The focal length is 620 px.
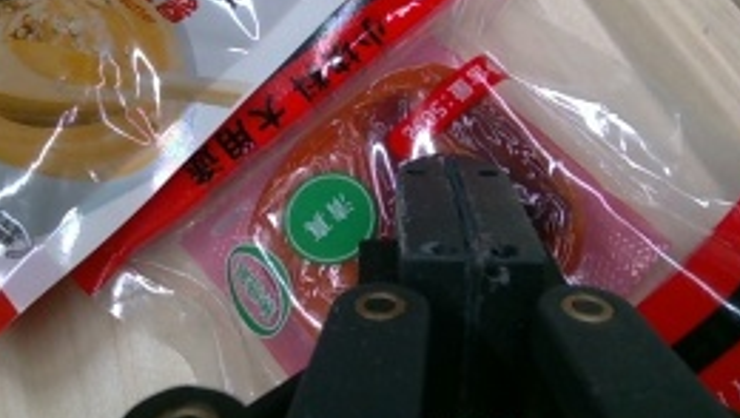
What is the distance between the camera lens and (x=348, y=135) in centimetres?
12.1

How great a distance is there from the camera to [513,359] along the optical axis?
0.247 ft

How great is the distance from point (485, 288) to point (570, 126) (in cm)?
7.6

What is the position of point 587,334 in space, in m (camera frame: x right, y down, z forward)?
(0.022, 0.013, 0.064)

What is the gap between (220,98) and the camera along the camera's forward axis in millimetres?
135

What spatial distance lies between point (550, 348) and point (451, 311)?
0.043ft

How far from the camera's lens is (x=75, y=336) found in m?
0.137

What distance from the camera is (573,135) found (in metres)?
0.136

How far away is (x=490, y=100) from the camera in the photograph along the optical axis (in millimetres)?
117

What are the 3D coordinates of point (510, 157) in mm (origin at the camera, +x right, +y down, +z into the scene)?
(26, -10, 113)

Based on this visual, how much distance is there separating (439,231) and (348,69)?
67 millimetres

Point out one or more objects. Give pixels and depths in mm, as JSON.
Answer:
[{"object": "red packet", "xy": [445, 106], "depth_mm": 116}]

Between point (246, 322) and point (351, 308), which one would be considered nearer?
point (351, 308)

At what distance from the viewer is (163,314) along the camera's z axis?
13.6 centimetres

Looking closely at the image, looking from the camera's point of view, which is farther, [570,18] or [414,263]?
[570,18]

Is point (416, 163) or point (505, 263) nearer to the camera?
point (505, 263)

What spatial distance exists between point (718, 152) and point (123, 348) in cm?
13.4

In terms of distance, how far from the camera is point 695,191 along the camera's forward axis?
0.423 feet
